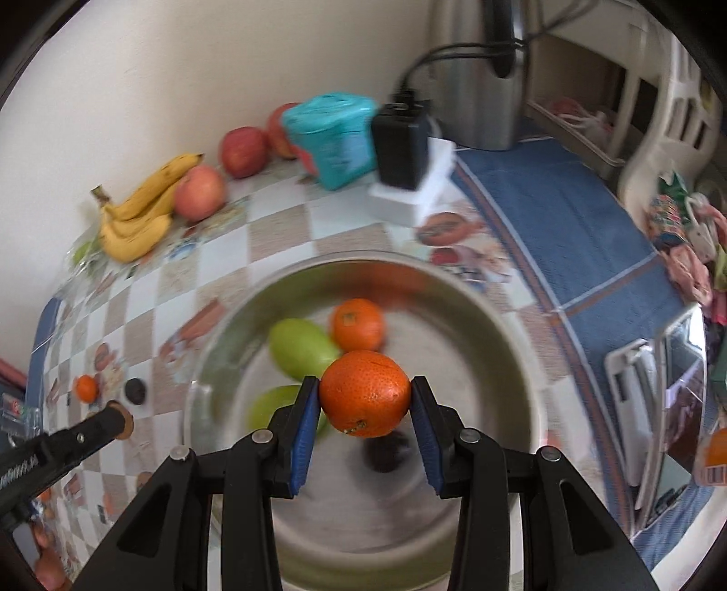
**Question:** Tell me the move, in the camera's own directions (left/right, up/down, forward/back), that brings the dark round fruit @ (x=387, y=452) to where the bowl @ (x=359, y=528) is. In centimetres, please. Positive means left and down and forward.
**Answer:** (+1.6, +6.0, -0.2)

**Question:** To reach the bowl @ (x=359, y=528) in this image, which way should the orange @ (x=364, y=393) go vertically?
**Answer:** down

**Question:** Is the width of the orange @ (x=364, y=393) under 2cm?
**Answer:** nope

